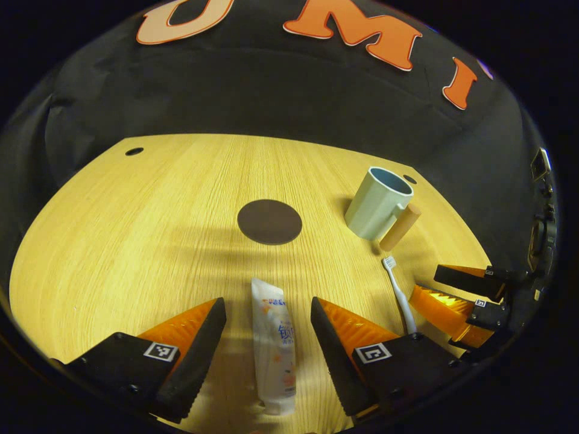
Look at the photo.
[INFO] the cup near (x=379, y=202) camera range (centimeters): 22
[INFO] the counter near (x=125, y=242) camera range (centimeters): 16
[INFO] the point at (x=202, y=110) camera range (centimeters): 42
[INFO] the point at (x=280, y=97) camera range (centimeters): 43
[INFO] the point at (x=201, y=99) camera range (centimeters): 39
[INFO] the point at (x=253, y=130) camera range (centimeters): 50
